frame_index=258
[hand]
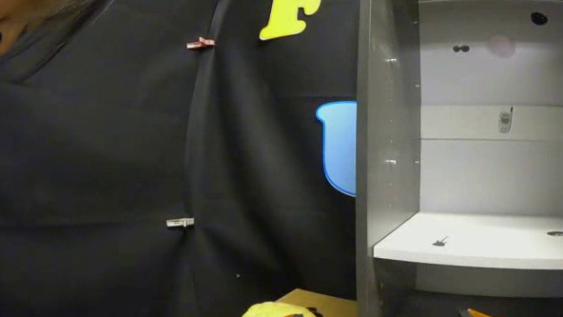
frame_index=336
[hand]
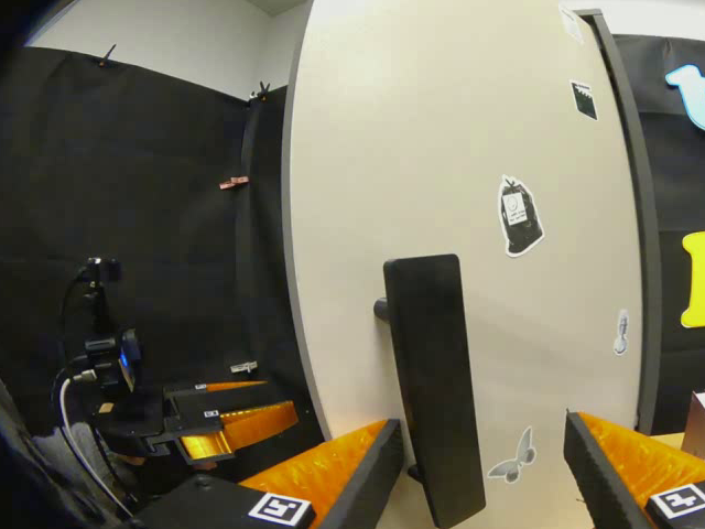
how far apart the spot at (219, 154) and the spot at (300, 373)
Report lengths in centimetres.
That's roughly 87.1 cm.
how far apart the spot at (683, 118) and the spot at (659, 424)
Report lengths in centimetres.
99.6 cm
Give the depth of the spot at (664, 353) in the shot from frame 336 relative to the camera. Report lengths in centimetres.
Close to 61.5 cm.
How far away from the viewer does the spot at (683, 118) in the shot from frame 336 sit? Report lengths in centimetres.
Maybe 53.5 cm.
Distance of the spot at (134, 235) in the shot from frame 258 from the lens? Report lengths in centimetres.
Its depth is about 83.2 cm.
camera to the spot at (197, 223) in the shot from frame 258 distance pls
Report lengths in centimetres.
It's about 99.9 cm away.
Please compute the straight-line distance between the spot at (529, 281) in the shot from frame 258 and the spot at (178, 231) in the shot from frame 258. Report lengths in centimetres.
My estimate is 98.3 cm.
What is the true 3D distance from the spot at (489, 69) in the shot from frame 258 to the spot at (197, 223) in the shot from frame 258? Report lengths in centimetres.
Just about 96.6 cm.
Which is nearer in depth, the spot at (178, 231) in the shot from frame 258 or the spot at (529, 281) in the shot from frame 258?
The spot at (529, 281) in the shot from frame 258, I think.
